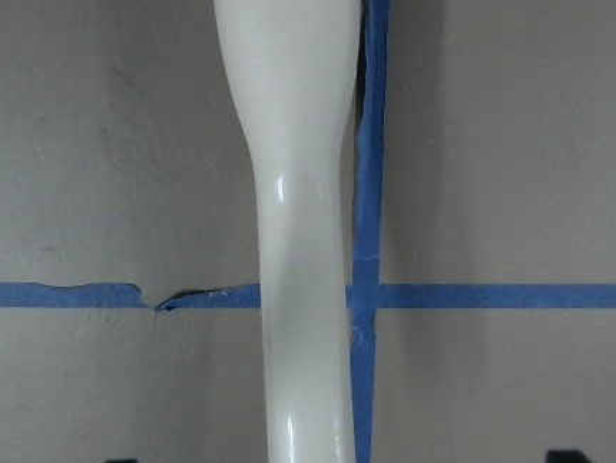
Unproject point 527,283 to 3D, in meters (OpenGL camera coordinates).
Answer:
(0.081, -0.019, -0.249)

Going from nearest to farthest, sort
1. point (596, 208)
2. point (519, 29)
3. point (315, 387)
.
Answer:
point (315, 387) → point (519, 29) → point (596, 208)

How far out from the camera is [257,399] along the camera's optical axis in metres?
0.262

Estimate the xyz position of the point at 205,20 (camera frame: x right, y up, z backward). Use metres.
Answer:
(-0.034, 0.069, -0.218)

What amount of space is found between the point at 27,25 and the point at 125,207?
2.69 inches

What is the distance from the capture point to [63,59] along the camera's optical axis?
8.69 inches

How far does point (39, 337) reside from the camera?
25.1 cm

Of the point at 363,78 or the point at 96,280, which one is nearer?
the point at 363,78

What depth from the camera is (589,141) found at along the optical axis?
234mm

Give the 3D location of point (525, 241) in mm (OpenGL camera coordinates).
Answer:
(79, -4, -244)

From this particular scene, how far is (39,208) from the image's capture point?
0.236m

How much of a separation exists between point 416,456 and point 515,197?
0.112 metres

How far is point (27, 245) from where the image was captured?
0.240 m

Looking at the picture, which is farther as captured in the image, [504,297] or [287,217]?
[504,297]

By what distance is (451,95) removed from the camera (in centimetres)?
22.7

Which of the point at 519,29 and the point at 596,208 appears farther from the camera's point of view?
the point at 596,208

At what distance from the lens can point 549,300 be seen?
0.252 metres

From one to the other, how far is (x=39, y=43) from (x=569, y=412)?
24.0 centimetres

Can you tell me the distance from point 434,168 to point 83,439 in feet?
0.571

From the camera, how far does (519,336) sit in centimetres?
25.6

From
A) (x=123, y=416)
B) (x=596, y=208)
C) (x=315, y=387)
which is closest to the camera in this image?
(x=315, y=387)

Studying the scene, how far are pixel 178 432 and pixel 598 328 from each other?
0.552ft

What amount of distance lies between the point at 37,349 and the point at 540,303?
0.630 ft
